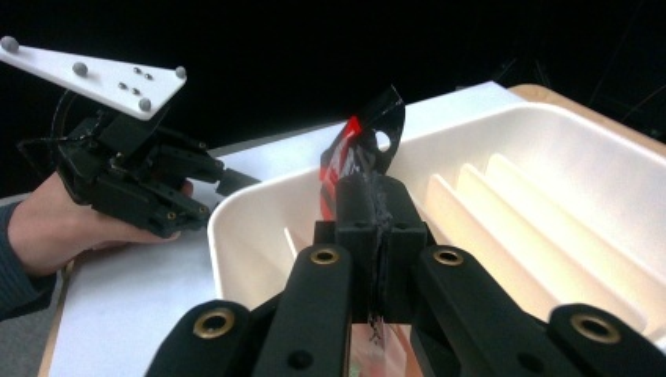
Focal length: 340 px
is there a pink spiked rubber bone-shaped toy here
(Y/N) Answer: N
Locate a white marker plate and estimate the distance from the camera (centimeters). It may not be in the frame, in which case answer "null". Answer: column 95, row 74, 19 cm
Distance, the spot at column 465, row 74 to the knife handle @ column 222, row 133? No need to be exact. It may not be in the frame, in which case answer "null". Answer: null
